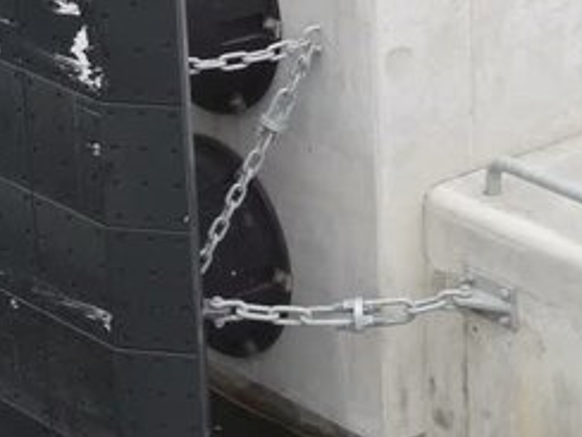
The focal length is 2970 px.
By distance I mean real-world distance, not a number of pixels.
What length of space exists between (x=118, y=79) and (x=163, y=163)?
0.47 metres

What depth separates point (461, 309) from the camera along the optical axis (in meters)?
15.2

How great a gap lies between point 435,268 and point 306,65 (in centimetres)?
127

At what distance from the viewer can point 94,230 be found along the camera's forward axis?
1501 cm

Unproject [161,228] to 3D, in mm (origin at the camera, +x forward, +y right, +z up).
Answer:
(14754, -645, -47)

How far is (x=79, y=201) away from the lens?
1505 cm

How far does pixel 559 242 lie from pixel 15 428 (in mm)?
3413

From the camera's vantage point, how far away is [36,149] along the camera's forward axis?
1528 centimetres

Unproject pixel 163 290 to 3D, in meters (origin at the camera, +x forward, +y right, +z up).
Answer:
(14.88, -0.64, -0.36)

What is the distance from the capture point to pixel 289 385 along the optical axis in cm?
1614

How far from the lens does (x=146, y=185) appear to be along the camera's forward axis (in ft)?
48.1

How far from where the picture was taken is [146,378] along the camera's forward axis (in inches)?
598

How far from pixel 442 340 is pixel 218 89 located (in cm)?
176

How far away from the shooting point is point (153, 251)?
14818mm

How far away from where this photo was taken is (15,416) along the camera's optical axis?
16270mm

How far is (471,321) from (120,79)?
2.28 m

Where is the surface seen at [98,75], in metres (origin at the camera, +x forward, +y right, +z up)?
(14.61, -0.94, 0.70)

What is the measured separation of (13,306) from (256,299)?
1.31 m
